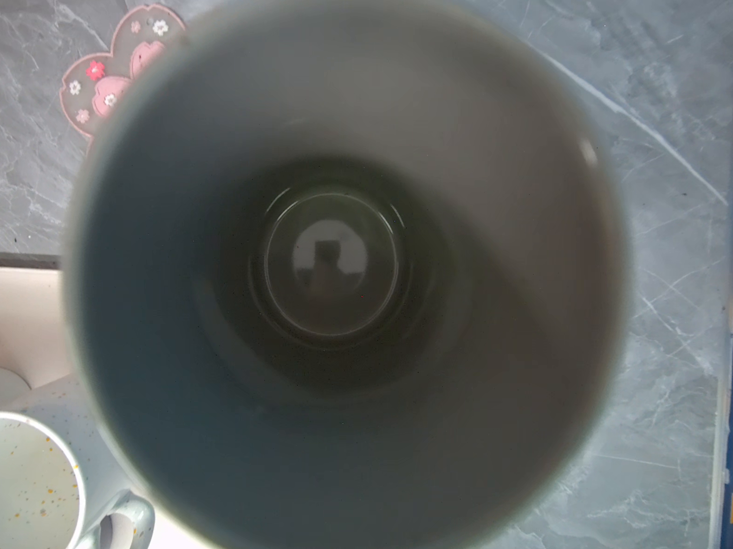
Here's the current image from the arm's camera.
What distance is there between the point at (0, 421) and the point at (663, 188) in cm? ~49.5 centimeters
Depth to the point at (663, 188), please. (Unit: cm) ~28.0 centimeters
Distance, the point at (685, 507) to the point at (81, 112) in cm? ~57.7 centimeters
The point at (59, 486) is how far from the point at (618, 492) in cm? ~43.0 centimeters
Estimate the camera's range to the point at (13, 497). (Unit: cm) ~17.6 centimeters
